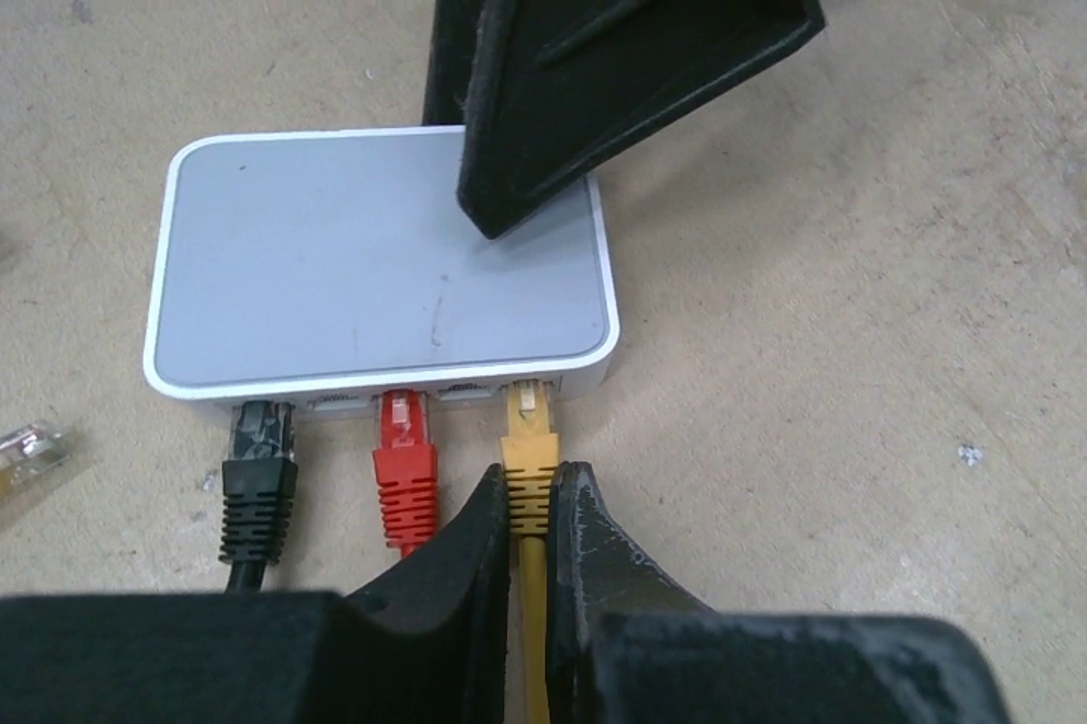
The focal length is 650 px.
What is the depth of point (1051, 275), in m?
0.190
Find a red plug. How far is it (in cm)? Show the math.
Pixel: (406, 451)
Opposite edges: (376, 476), (436, 469)
Apparent size = sqrt((436 - 376)**2 + (476 - 469)**2) = 60 px
Actual size ~ 1.3 cm
Depth = focal length * actual size / apparent size = 650 * 1.3 / 60 = 14.1 cm
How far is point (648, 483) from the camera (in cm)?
15.8
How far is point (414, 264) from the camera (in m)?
0.149
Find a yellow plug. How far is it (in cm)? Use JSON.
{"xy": [530, 444], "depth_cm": 14.4}
